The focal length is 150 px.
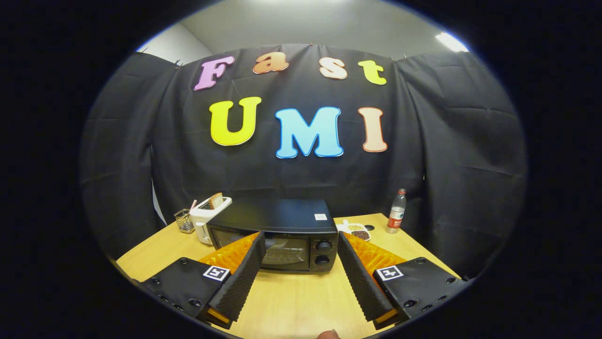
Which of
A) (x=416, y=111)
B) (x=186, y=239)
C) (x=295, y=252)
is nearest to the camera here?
(x=295, y=252)

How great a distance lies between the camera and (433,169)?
631 mm

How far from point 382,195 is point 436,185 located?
356 mm

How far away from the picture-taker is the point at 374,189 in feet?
2.798

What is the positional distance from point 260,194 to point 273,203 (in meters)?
0.385

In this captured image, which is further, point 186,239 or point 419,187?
point 419,187

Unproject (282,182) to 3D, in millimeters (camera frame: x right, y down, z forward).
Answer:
(-117, 41, 818)

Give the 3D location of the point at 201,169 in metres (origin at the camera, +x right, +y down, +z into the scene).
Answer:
(-0.615, -0.044, 0.776)

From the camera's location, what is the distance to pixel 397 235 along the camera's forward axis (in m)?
0.459

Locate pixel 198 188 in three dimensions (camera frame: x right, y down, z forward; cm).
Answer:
(-65.5, 8.8, 78.4)

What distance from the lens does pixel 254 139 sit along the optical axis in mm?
788

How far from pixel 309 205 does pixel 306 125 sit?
1.770 ft

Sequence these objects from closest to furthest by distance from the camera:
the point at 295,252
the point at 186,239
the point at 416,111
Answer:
the point at 295,252 → the point at 186,239 → the point at 416,111

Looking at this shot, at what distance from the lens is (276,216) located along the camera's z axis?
14.24 inches

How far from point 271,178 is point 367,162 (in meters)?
0.550

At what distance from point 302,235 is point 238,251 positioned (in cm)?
20.3

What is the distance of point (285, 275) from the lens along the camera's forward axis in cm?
33.0

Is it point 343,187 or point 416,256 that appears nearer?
point 416,256

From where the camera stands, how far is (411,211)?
77.9 centimetres

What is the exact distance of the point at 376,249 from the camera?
0.101 meters

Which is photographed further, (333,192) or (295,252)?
(333,192)

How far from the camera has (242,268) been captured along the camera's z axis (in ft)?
0.256

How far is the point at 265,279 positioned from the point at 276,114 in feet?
2.785
